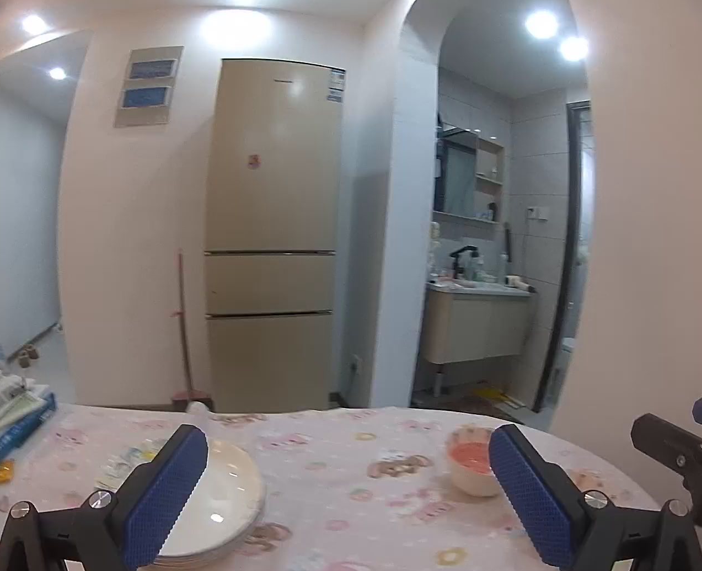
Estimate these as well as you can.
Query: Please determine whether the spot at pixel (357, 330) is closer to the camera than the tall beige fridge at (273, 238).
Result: No.
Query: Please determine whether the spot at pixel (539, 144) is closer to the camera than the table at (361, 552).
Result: No.
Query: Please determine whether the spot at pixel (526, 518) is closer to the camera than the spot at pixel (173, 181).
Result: Yes.
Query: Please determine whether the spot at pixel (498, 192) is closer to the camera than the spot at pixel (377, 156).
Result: No.
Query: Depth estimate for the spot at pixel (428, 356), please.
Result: Approximately 1.80 m.
